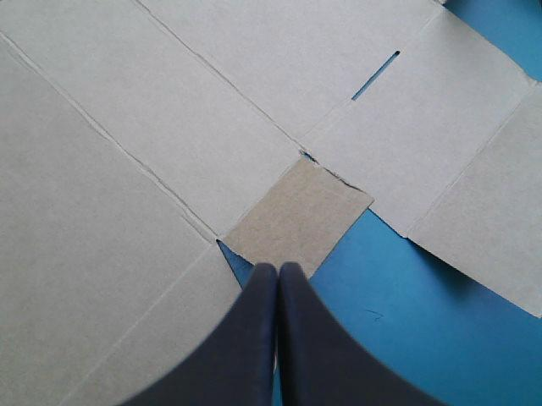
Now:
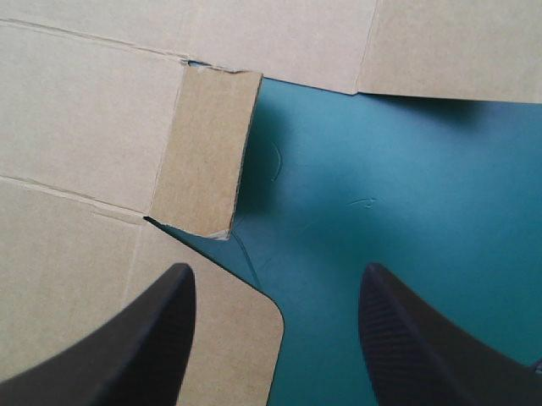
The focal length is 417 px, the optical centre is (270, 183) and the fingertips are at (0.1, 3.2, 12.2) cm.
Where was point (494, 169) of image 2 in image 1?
[470, 338]
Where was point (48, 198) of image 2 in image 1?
[154, 187]
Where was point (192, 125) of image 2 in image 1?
[294, 199]
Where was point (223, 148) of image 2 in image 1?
[321, 230]
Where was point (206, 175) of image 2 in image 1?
[296, 239]
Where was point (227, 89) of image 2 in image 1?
[338, 192]
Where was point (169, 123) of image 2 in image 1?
[271, 186]
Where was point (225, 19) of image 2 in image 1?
[343, 141]
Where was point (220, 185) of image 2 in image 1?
[308, 253]
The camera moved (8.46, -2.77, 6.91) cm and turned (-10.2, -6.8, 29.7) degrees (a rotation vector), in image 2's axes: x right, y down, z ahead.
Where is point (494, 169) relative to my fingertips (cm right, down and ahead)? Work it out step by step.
Same point in image 1: (470, 338)
Lens distortion: small
With the camera's turn undone = (470, 338) rotated by (10.2, 6.8, -29.7) degrees = (562, 134)
Shift in x = 562 - 494 = 68 px
Pixels from centre = 562 - 270 = 292 px
Depth = (focal length * move right - pixels from centre * move ahead) / shift = (417 * 8.46 - 292 * 6.91) / 68 = (3527.82 - 2017.72) / 68 = 1510.1 / 68 = 22.2 cm
Right of the camera = (x - centre x) * depth / focal length = (494 - 270) * 22.2 / 417 = 11.9 cm
Down from the camera = (y - centre y) * depth / focal length = (169 - 183) * 22.2 / 417 = -0.7 cm
Offset = (right, down, depth) - fingertips = (11.9, -0.7, 22.2) - (0.1, 3.2, 12.2) = (11.8, -3.9, 10.0) cm
Between the fingers? no
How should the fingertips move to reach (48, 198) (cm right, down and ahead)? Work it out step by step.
Same point in image 1: (154, 187)
Lens distortion: small
With the camera's turn undone = (154, 187) rotated by (10.2, 6.8, -29.7) degrees = (202, 160)
Shift in x = 202 - 48 = 154 px
Pixels from centre = 202 - 270 = -68 px
Depth = (focal length * move right - pixels from centre * move ahead) / shift = (417 * 8.46 - (-68) * 6.91) / 154 = (3527.82 - (-469.88)) / 154 = 3997.7 / 154 = 26.0 cm
Right of the camera ~ -13.6 cm
Down from the camera ~ 0.9 cm
Offset = (right, down, depth) - fingertips = (-13.6, 0.9, 26.0) - (0.1, 3.2, 12.2) = (-13.7, -2.3, 13.8) cm
Between the fingers? no
